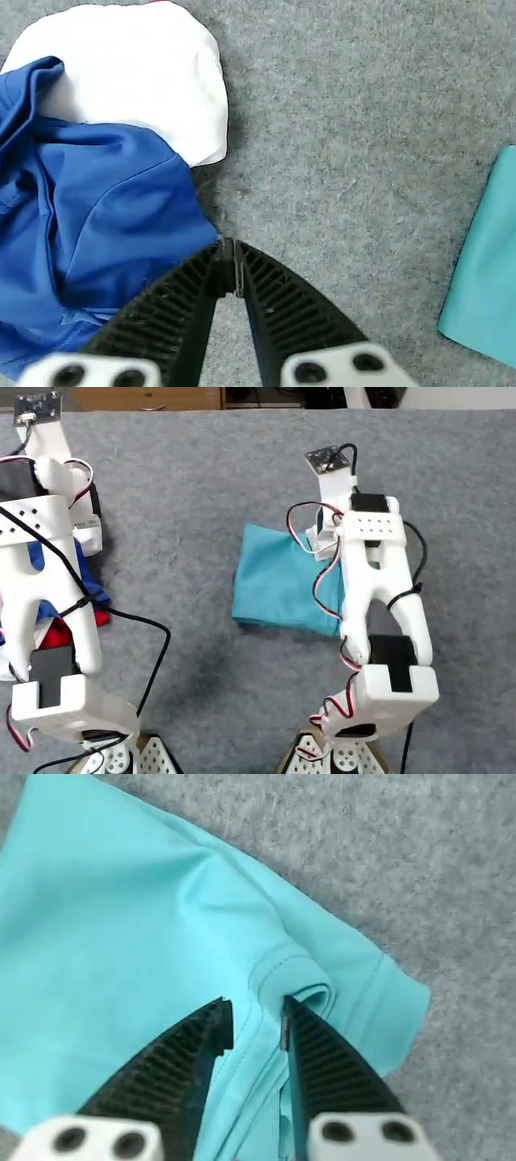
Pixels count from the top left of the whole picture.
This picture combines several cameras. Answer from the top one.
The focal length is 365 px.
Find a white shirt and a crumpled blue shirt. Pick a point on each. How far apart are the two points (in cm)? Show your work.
White shirt: at (138, 73), depth ≈ 22.8 cm
Crumpled blue shirt: at (104, 210), depth ≈ 20.6 cm
Difference across the image ≈ 8.5 cm
Depth difference = 22.8 − 20.6 = 2.2 cm
Total distance = √(difference across the image² + depth difference²) = √(8.5² + 2.2²) = 8.8 cm
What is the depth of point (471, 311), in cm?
28.1
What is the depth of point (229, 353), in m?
0.288
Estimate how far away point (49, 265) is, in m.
0.189
